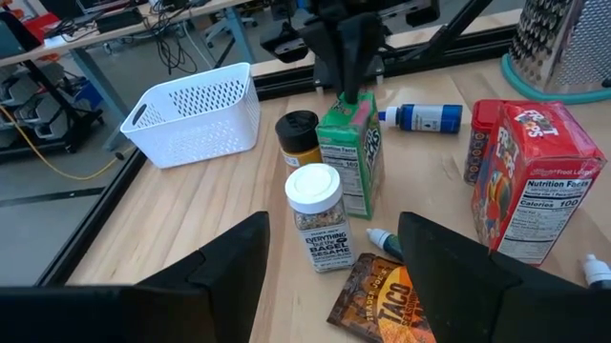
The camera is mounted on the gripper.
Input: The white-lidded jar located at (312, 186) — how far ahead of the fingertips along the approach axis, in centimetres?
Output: 12.8 centimetres
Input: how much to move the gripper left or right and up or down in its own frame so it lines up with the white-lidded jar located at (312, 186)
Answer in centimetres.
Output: 0.7 centimetres left, 3.6 centimetres down
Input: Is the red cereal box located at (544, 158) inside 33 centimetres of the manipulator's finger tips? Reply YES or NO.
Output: YES
